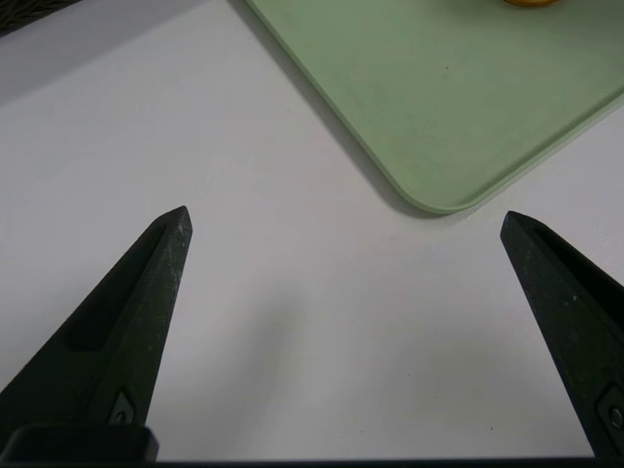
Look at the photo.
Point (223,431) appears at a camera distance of 0.217 metres.
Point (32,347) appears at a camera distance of 0.227 metres.
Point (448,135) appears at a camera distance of 0.270 metres.
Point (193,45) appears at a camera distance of 0.288 metres.
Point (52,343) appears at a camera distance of 0.075 metres.
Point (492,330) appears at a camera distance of 0.236 metres.
